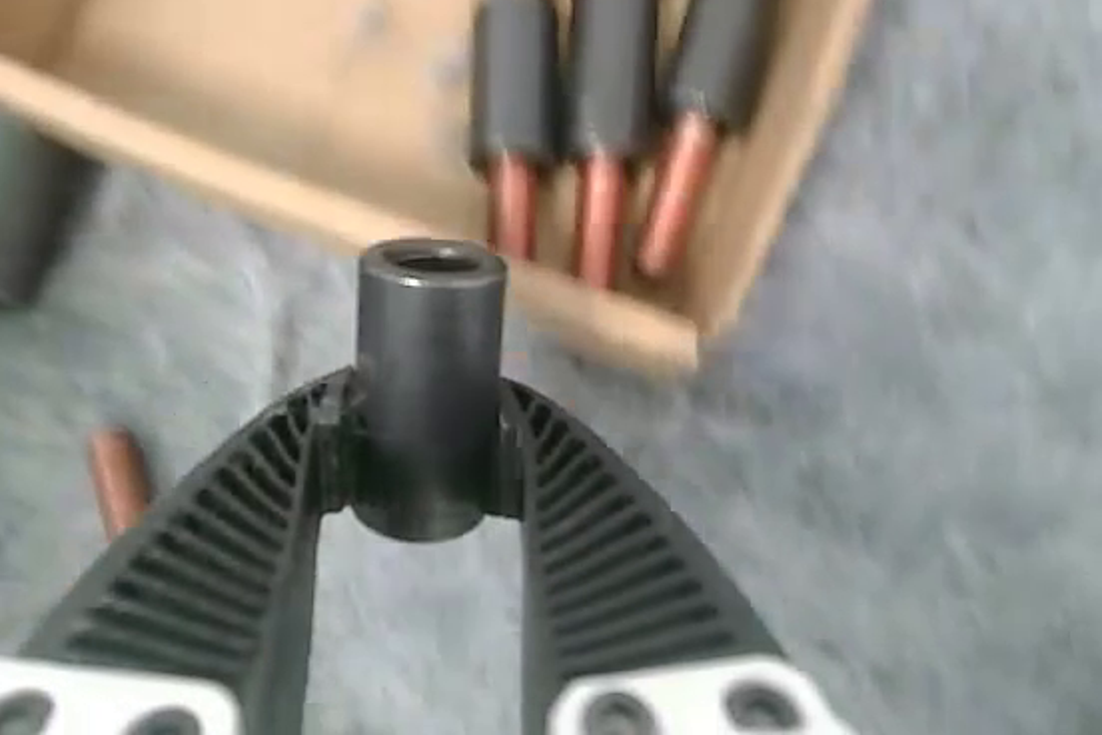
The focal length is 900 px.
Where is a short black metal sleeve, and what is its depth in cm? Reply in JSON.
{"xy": [731, 16], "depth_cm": 17.9}
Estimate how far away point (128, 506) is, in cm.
17.2
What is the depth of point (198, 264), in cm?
19.1
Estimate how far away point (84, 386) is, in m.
0.186
